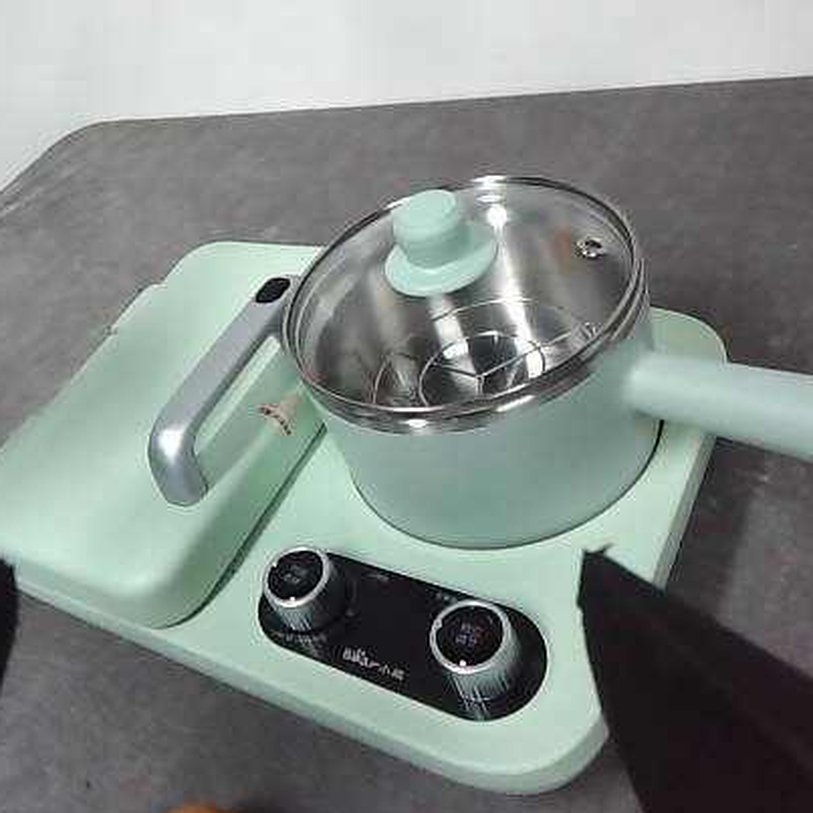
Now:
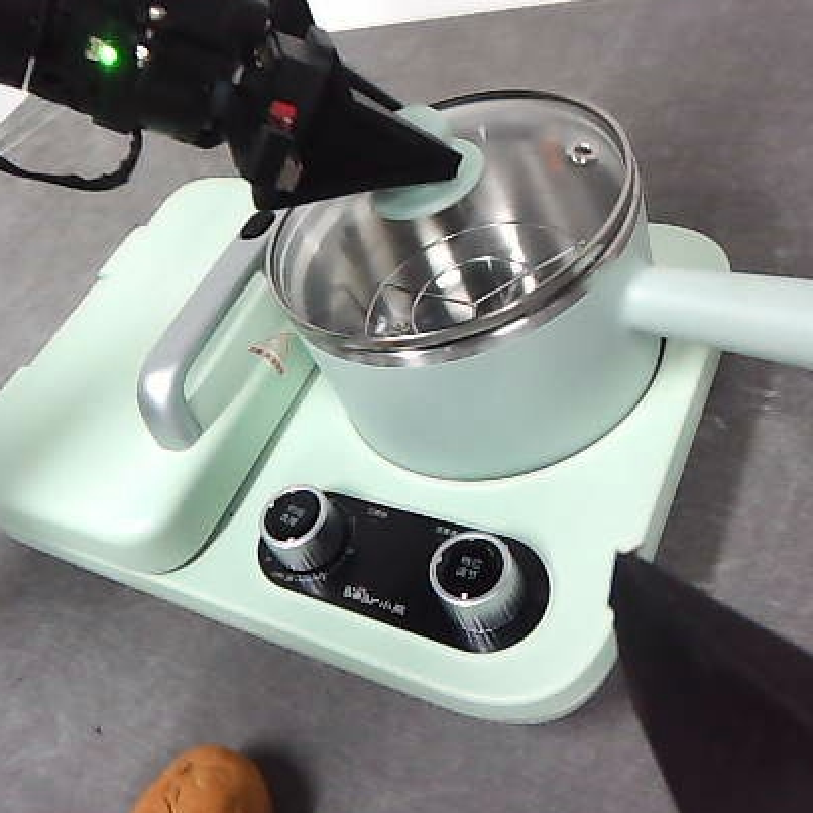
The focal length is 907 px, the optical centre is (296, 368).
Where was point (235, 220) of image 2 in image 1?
[250, 284]
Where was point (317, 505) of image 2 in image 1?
[320, 566]
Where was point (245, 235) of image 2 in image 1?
[260, 298]
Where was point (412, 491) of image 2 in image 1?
[414, 556]
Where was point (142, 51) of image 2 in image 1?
moved
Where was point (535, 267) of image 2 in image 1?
[541, 345]
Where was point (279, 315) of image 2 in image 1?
[291, 378]
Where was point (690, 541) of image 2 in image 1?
hidden
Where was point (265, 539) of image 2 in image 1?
[266, 598]
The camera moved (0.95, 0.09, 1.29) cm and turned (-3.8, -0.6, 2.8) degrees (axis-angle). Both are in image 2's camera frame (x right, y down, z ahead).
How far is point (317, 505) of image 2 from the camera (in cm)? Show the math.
In image 1: (320, 566)
Lens distortion: small
Without the rotation = (320, 566) rotated by (3.8, 0.6, -2.8) degrees = (337, 502)
Shift in x = 337 - 317 = 20 px
Pixels from centre = 337 - 296 = 41 px
Depth = (focal length × move right - pixels from centre × move ahead) / shift = (907 × 0.95 - 41 × 1.29) / 20 = (861.65 - 52.89) / 20 = 808.76 / 20 = 40.4 cm
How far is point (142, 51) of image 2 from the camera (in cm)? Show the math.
In image 1: it moved, so can't triangulate
Estimated depth ≈ 31.7 cm
